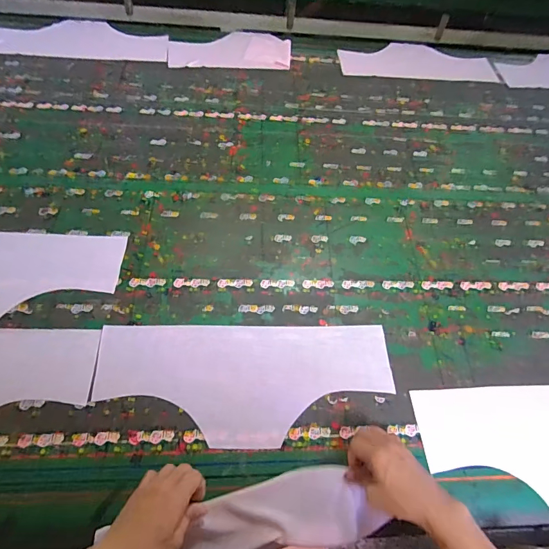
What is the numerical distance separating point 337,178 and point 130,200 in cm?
43.6

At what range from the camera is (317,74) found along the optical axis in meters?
1.027

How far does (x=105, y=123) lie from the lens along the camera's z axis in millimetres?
875

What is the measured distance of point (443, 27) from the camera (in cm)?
114.8

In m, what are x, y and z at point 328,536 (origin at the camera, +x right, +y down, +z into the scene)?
(0.072, 0.347, 0.504)

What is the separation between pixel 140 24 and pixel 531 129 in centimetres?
111.9

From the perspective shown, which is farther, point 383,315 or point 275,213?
point 275,213

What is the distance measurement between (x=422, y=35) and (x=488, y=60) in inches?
8.55

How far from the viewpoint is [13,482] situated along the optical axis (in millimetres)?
505

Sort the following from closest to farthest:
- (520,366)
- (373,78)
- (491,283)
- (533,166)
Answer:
(520,366)
(491,283)
(533,166)
(373,78)

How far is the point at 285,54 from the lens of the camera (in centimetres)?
106.9

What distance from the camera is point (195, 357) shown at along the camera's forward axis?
0.601 m

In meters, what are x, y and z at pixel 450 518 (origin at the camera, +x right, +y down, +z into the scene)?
(0.201, 0.279, 0.436)

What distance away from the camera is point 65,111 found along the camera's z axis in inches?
34.64

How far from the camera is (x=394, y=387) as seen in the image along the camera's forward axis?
610 mm

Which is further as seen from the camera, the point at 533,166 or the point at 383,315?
the point at 533,166

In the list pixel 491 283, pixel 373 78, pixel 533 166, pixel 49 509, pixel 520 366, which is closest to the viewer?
pixel 49 509

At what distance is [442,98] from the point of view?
3.385 feet

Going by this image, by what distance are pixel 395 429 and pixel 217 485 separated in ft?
0.893

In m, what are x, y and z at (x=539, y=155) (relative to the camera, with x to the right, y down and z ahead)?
(0.645, -0.290, 0.927)

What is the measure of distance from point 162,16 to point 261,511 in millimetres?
1262

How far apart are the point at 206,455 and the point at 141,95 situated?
0.832 meters

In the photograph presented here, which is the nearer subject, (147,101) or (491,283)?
(491,283)
